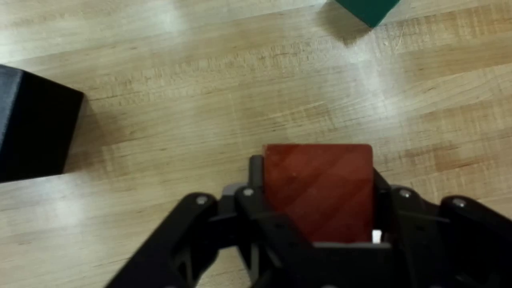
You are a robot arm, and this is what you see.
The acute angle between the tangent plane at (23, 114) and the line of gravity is 1 deg.
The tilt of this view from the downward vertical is 3 deg.
